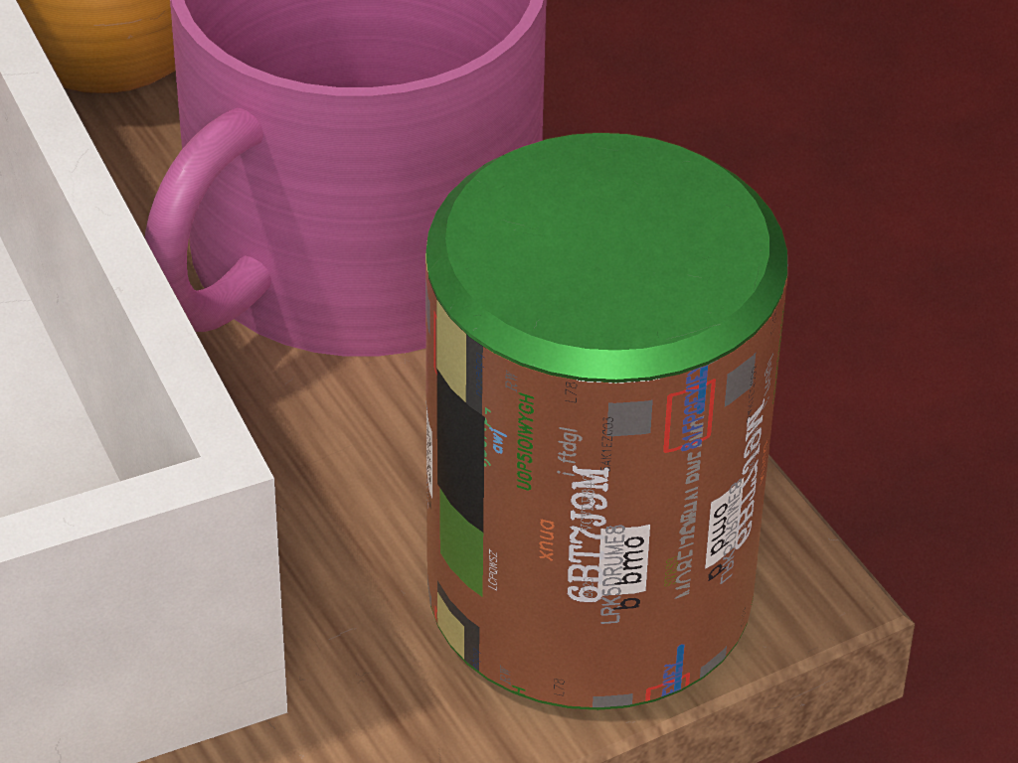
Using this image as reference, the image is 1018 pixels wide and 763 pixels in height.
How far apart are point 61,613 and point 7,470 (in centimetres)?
10.6

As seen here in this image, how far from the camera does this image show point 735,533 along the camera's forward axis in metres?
0.65

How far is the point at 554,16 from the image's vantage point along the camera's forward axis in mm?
2083

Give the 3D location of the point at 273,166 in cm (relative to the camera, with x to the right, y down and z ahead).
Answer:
(-5.5, -5.0, 71.7)

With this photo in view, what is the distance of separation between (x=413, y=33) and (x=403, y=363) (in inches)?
3.68

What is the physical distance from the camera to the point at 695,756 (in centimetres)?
68.6

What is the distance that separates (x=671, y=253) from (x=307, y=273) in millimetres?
143

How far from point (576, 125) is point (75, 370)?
128.7 cm

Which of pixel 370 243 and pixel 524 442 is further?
pixel 370 243

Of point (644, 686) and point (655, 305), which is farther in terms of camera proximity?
point (644, 686)

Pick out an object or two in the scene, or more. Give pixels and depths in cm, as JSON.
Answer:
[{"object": "can", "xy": [598, 415], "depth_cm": 60.6}]

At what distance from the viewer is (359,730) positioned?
2.202 ft

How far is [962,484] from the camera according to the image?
1.78 m

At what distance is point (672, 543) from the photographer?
63.7 centimetres

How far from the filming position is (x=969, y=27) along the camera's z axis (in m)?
2.08

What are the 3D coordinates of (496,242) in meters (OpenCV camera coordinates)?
(-0.003, -0.028, 0.621)

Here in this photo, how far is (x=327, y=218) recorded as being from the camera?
0.72 metres
